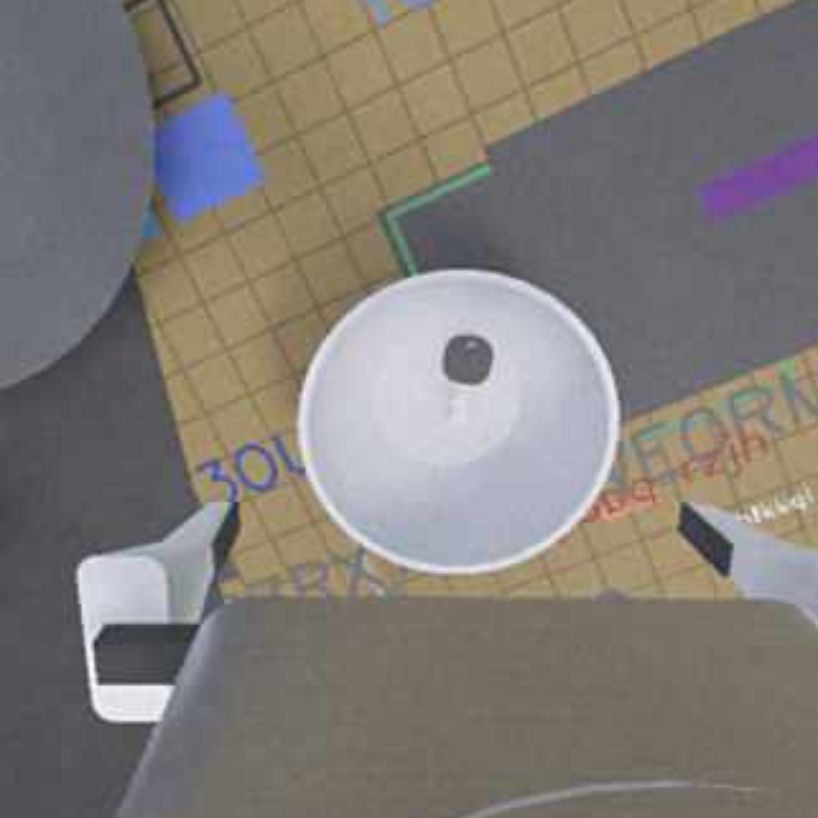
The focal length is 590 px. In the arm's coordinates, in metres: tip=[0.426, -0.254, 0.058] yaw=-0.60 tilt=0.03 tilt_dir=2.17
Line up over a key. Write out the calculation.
Key: pixel (465, 370)
Spot straight below the gripper: (432, 400)
Offset right in the picture: about 0.013 m
Offset up in the picture: about 0.013 m
Picture right, in the arm's axes = (cos(yaw), sin(yaw)) = (cos(-0.60), sin(-0.60)) = (0.825, -0.565)
Picture up, in the arm's axes = (-sin(yaw), cos(yaw)) = (0.565, 0.825)
Move = offset right * picture right + offset up * picture up = 0.013 * (0.825, -0.565) + 0.013 * (0.565, 0.825) = (0.018, 0.003) m
New position = tip + move = (0.426, -0.254) + (0.018, 0.003) = (0.444, -0.251) m
Length of the move = sqrt(0.018^2 + 0.003^2) = 0.018 m
Lined up before the move (within 0.02 m)? 0.018 < 0.02, so yes
